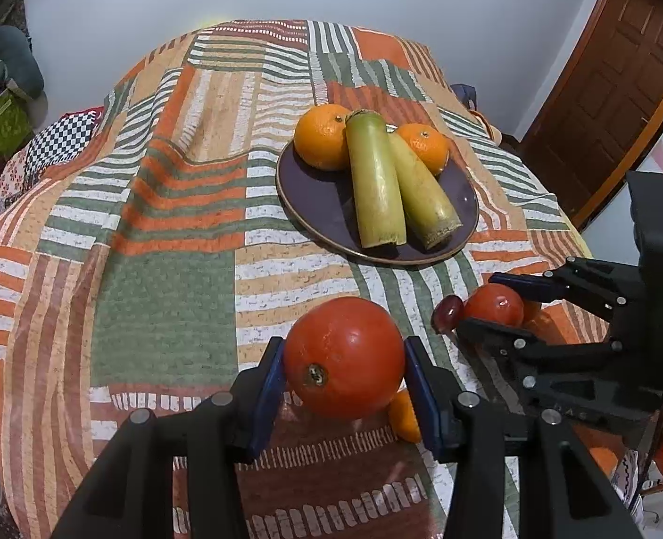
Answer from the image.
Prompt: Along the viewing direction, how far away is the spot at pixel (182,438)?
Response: Roughly 6.4 centimetres from the viewpoint.

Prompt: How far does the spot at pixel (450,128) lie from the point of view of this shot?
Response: About 39.6 centimetres.

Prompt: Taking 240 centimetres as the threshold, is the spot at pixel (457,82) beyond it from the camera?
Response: No

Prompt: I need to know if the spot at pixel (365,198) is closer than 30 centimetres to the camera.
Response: Yes

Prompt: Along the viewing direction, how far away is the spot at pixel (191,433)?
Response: Roughly 6.1 centimetres.

